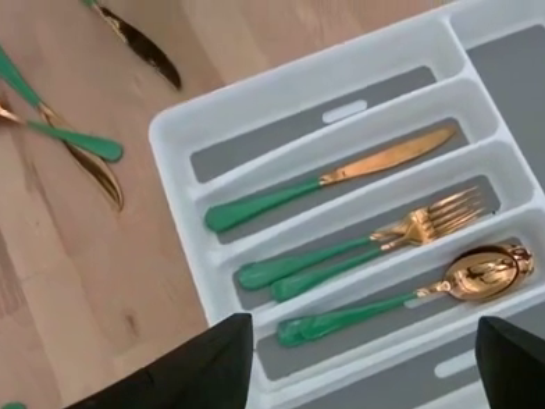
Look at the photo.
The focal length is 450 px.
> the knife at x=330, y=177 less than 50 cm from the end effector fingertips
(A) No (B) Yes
B
